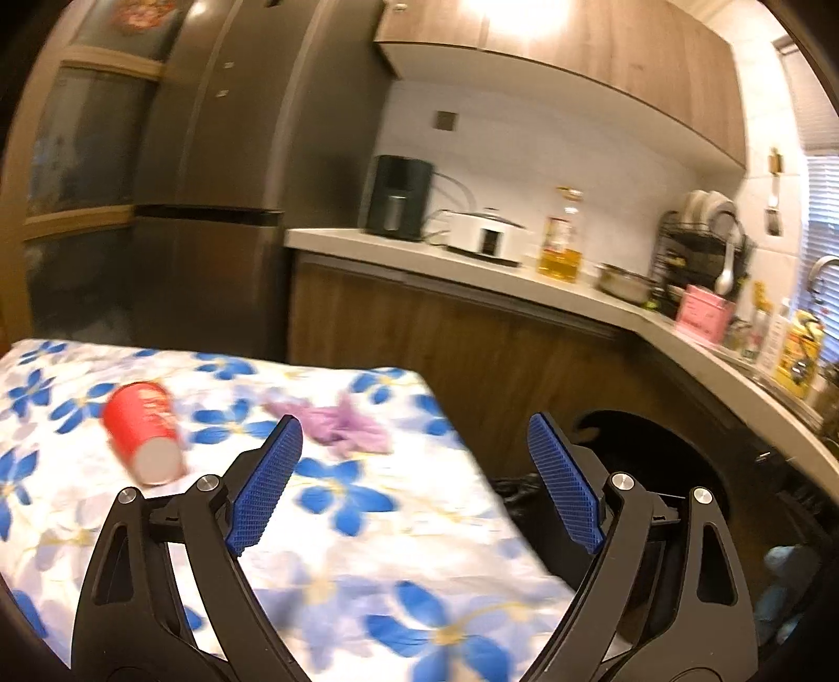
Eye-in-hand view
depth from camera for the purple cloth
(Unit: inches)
12.7

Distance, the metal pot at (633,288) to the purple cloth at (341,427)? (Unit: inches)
43.9

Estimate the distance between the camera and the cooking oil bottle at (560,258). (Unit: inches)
39.8

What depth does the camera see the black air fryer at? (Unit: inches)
40.3

